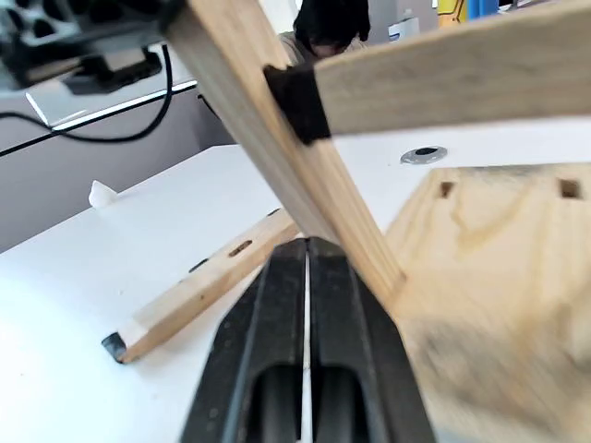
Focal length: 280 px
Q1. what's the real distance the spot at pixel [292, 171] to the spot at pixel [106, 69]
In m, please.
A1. 0.095m

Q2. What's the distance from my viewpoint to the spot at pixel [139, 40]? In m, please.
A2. 0.106m

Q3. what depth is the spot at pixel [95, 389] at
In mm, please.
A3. 209mm

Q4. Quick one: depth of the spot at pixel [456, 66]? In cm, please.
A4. 7.4cm

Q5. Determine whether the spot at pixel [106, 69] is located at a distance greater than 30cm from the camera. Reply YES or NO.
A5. NO

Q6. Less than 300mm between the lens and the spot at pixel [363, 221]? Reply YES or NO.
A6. YES

